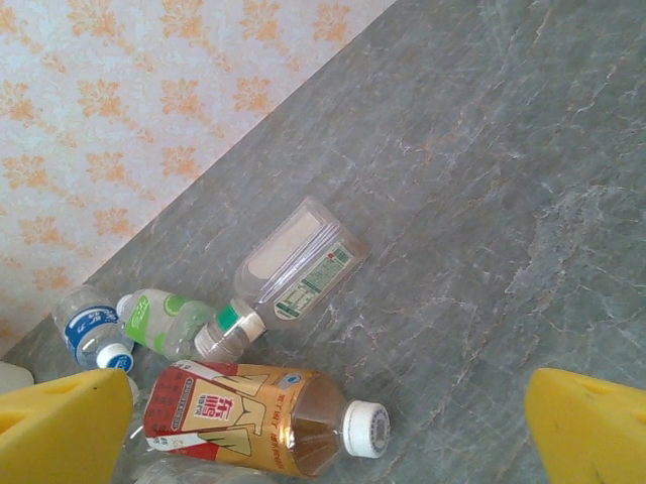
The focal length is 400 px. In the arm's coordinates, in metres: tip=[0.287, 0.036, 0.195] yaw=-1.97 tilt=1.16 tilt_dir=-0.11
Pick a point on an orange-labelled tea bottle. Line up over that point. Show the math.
Orange-labelled tea bottle: pixel (253, 417)
Where the gripper would land: (511, 460)
Error right in the picture ≈ -0.131 m
Error up in the picture ≈ 0.026 m
Picture right, in the arm's axes = (cos(yaw), sin(yaw)) = (cos(-1.97), sin(-1.97)) = (-0.389, -0.921)
Picture up, in the arm's axes = (-sin(yaw), cos(yaw)) = (0.921, -0.389)
Move = error right × picture right + error up × picture up = -0.131 × (-0.389, -0.921) + 0.026 × (0.921, -0.389) = (0.075, 0.111) m
Goal = tip + move = (0.287, 0.036) + (0.075, 0.111) = (0.362, 0.147) m
Length of the move = √(0.075² + 0.111²) = 0.134 m
Lined up before the move (within 0.02 m)? 0.134 ≥ 0.02, so no
